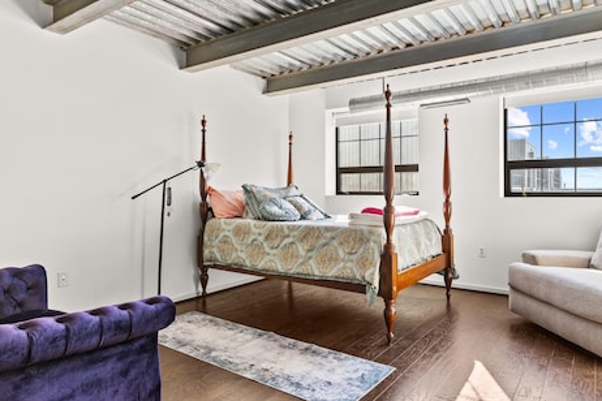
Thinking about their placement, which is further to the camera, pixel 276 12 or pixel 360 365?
pixel 276 12

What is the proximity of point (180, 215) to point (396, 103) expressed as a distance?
9.10 feet

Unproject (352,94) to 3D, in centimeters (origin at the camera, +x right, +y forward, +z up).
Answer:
(71, 542, 143)

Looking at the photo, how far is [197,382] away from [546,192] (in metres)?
3.78

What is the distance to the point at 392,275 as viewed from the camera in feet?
10.0

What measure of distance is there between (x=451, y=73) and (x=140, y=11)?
3260 mm

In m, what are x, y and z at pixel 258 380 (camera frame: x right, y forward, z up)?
(-0.25, 2.54, -1.09)

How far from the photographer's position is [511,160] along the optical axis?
4336 mm

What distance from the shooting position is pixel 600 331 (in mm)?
2522

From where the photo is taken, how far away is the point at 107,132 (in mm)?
3902

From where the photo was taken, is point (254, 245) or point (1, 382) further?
point (254, 245)

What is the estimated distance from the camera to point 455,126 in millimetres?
4565

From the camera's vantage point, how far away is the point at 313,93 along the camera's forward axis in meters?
5.80

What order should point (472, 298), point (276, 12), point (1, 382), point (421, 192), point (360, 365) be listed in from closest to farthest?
point (1, 382) → point (360, 365) → point (276, 12) → point (472, 298) → point (421, 192)

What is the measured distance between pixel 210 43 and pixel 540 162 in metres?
3.67

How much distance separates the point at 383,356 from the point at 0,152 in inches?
125

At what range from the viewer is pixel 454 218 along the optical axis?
460 cm

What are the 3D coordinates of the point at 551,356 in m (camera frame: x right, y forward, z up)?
(1.72, 2.67, -1.06)

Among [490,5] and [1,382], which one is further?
[490,5]

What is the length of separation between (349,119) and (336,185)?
970 millimetres

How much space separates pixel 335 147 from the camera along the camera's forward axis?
5.89 meters

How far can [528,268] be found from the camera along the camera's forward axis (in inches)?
125

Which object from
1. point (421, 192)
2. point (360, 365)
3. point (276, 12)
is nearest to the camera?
point (360, 365)
